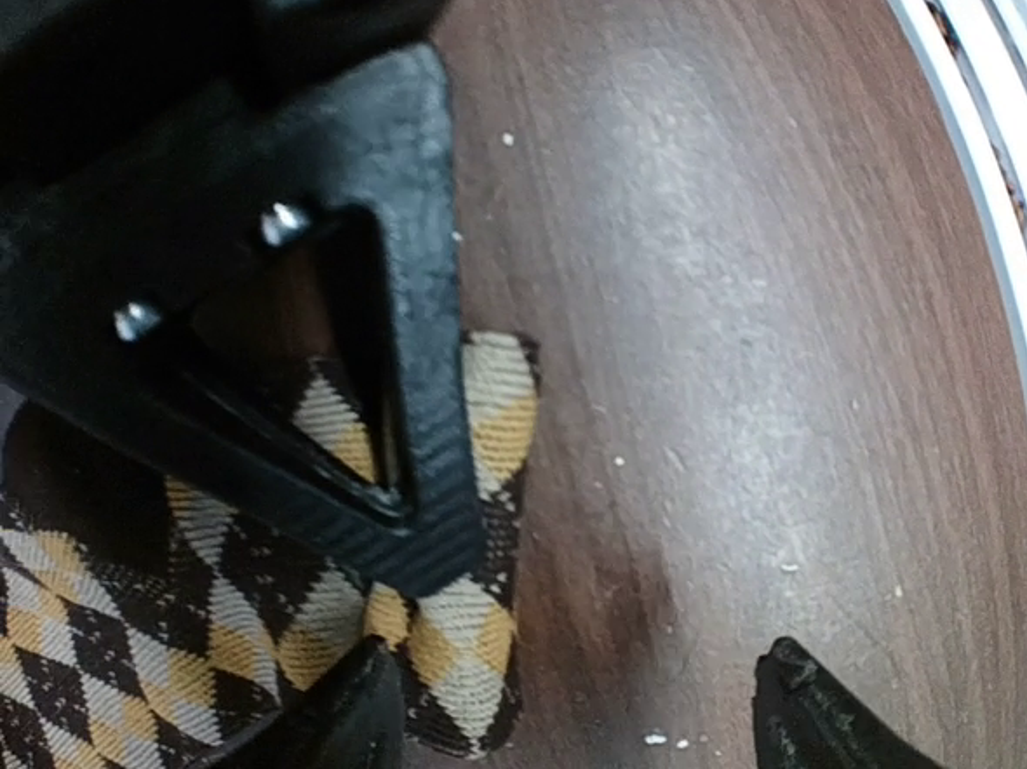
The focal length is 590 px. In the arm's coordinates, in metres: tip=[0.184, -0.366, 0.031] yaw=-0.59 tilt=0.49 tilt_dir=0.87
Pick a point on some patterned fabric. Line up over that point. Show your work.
Patterned fabric: pixel (167, 621)
Where the gripper would land: (571, 624)
Gap right in the picture: about -0.093 m
Gap up in the picture: about -0.005 m
Picture right, in the arm's axes = (cos(yaw), sin(yaw)) = (cos(-0.59), sin(-0.59)) = (0.831, -0.556)
Picture up, in the arm's axes = (-sin(yaw), cos(yaw)) = (0.556, 0.831)
Move = gap right * picture right + gap up * picture up = -0.093 * (0.831, -0.556) + (-0.005) * (0.556, 0.831) = (-0.080, 0.048) m
Goal = tip + move = (0.184, -0.366) + (-0.080, 0.048) = (0.104, -0.318) m
Length of the move = sqrt((-0.080)^2 + 0.048^2) = 0.093 m
Lined up before the move (within 0.02 m)? 0.093 >= 0.02, so no
